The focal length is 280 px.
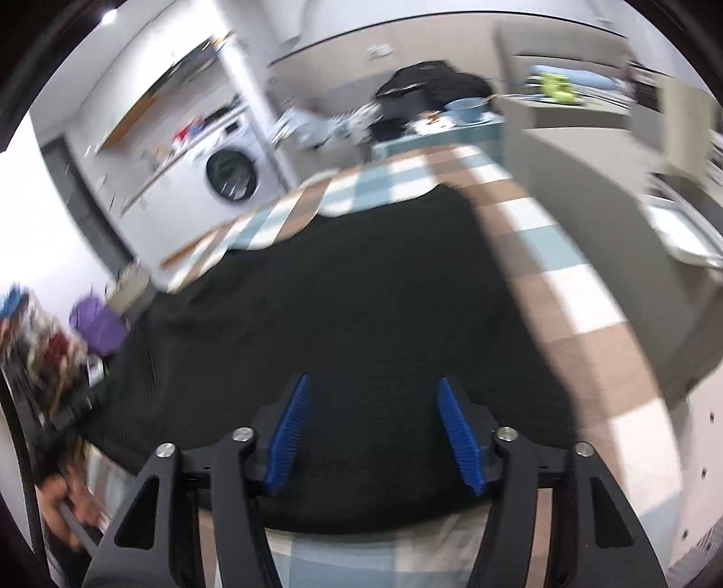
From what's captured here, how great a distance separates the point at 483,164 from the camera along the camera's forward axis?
16.69 inches

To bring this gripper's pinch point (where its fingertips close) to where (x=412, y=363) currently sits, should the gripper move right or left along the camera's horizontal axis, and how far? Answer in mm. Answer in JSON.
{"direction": "right", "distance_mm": 27}

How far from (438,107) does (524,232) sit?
4.892 ft

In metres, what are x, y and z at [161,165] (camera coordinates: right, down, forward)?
(-2.460, -1.718, 2.149)

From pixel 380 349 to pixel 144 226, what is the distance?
11.826 feet

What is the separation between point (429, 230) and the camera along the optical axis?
0.960 feet

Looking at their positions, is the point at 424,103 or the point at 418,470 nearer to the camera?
the point at 418,470

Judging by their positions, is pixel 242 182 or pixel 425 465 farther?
pixel 242 182

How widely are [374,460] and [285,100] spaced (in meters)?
2.567

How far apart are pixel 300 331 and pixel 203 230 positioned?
2.973 meters

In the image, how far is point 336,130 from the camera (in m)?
1.690

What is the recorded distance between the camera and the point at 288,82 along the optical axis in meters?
1.669

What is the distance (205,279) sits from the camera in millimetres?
435

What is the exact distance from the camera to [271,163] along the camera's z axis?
2.009 m

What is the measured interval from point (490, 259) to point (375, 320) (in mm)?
120

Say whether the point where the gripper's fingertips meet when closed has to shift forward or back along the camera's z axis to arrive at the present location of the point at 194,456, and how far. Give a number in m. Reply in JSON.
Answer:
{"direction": "back", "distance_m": 0.064}

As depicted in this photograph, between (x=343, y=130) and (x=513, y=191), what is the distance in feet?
5.951

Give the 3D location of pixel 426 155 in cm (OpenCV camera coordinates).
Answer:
(11.9, -35.3, 53.9)

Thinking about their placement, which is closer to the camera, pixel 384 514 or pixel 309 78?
pixel 384 514

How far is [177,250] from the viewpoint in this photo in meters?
2.642

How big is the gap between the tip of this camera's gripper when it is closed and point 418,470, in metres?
0.060

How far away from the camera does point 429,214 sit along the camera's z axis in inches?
12.41

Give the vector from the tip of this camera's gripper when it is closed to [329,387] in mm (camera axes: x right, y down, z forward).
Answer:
(-34, 20, 74)

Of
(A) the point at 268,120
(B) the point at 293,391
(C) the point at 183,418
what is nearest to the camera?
(B) the point at 293,391

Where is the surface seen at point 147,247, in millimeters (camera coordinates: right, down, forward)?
(-2813, -818, 2518)

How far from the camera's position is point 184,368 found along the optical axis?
0.941ft

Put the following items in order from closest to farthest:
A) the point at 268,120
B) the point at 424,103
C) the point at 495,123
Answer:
the point at 495,123 → the point at 424,103 → the point at 268,120
